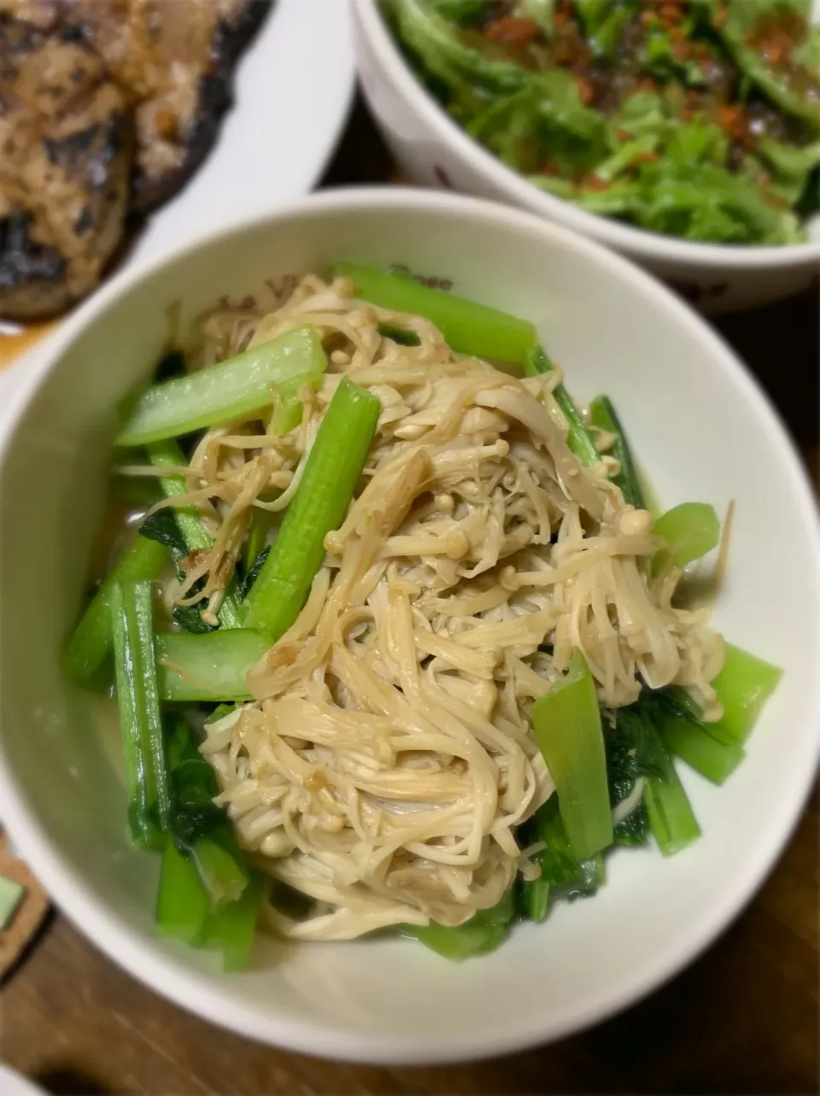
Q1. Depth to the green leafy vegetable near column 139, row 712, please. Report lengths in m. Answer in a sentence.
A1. The estimated depth of the green leafy vegetable near column 139, row 712 from the camera is 0.263 m.

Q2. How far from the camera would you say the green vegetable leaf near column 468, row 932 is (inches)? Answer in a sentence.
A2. The green vegetable leaf near column 468, row 932 is at a depth of 10.3 in.

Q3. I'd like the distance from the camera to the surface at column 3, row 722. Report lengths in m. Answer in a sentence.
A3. The estimated depth of the surface at column 3, row 722 from the camera is 0.248 m.

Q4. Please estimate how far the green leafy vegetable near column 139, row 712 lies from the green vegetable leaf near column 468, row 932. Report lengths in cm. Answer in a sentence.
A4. The segment joining the green leafy vegetable near column 139, row 712 and the green vegetable leaf near column 468, row 932 has a length of 7.0 cm.

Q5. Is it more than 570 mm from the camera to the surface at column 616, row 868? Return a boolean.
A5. False

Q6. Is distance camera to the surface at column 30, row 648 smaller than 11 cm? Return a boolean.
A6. False

